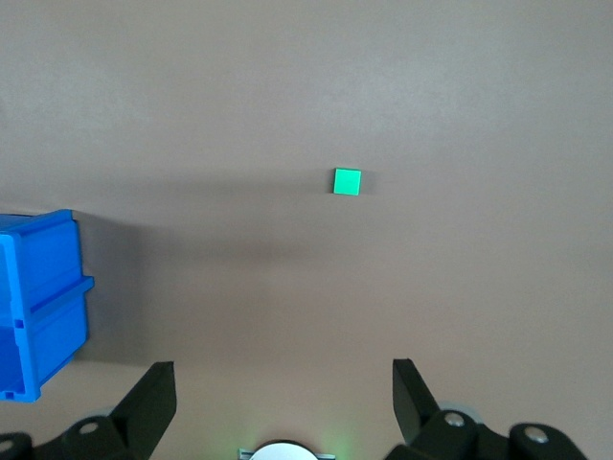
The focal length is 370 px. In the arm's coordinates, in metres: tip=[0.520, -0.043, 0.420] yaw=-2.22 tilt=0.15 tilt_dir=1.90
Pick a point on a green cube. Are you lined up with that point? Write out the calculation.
Green cube: at (348, 179)
Going straight down, the gripper lands at: (322, 204)
Error right in the picture ~ 0.038 m
Error up in the picture ~ 0.040 m
Picture right, in the arm's axes = (cos(yaw), sin(yaw)) = (cos(-2.22), sin(-2.22)) = (-0.605, -0.797)
Picture up, in the arm's axes = (-sin(yaw), cos(yaw)) = (0.797, -0.605)
Move = error right * picture right + error up * picture up = 0.038 * (-0.605, -0.797) + 0.040 * (0.797, -0.605) = (0.009, -0.054) m
New position = tip + move = (0.520, -0.043) + (0.009, -0.054) = (0.529, -0.097) m
Length of the move = sqrt(0.009**2 + (-0.054)**2) = 0.055 m
Lined up (within 0.02 m)? 0.055 >= 0.02, so no
